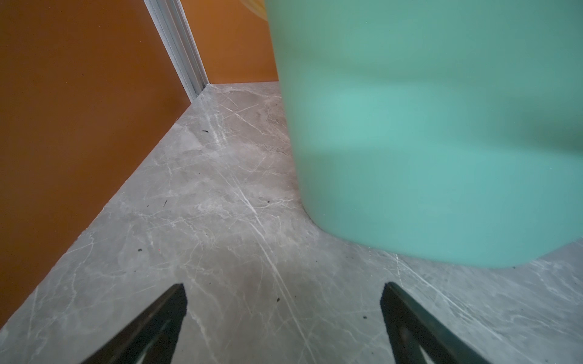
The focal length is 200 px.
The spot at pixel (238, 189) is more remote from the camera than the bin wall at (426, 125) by 155 millimetres.
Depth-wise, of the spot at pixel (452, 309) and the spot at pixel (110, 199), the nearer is the spot at pixel (452, 309).
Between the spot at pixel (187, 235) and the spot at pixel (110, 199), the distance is 130 millimetres.
